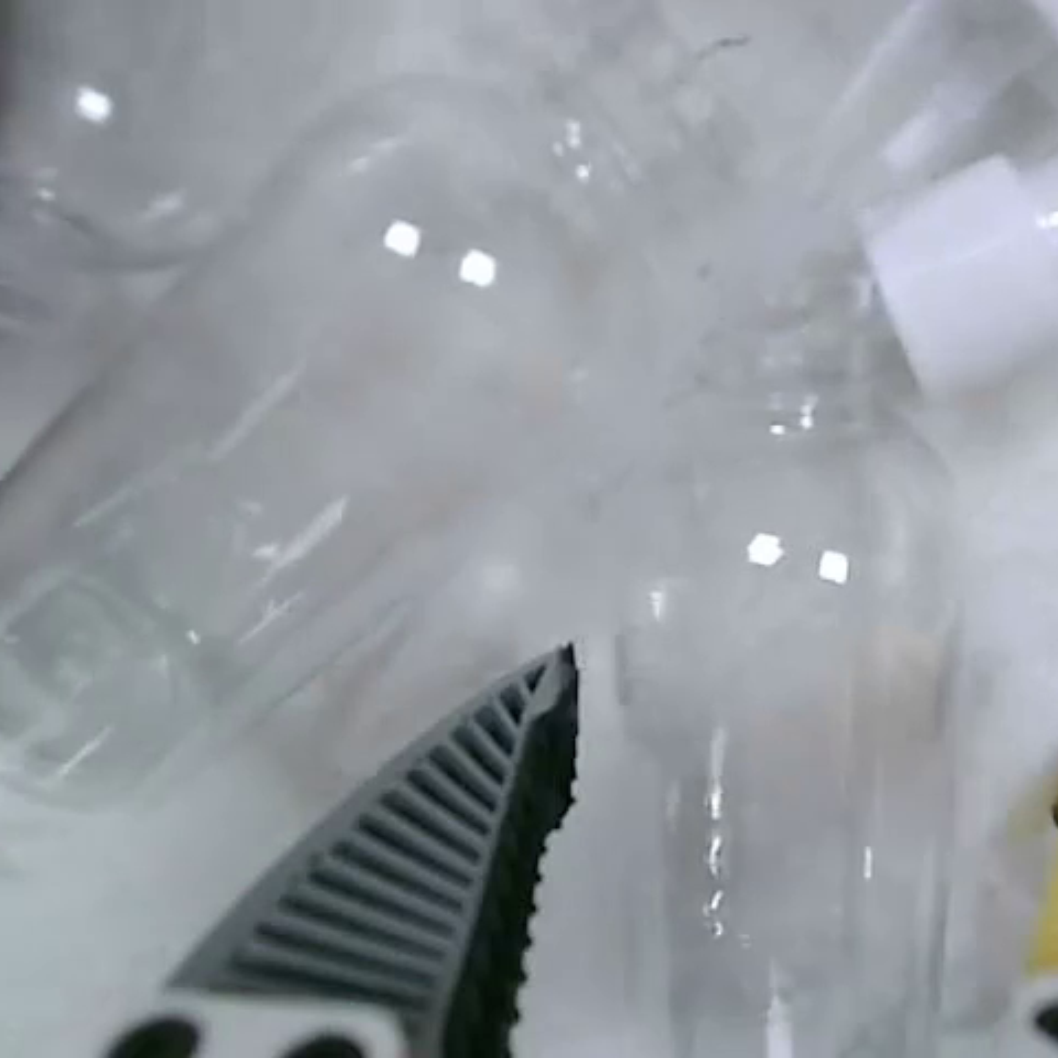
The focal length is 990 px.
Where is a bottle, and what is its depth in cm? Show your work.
Position in the image: (378, 358)
Endpoints: (146, 325), (428, 575)
Apparent size = sqrt((428 - 146)^2 + (575 - 325)^2) = 377 px
Physical size: about 5.3 cm
Distance = focal length * physical size / apparent size = 990 * 5.3 / 377 = 13.9 cm
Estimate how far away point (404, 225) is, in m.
0.130
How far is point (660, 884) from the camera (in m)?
0.161
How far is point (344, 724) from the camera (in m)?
0.159
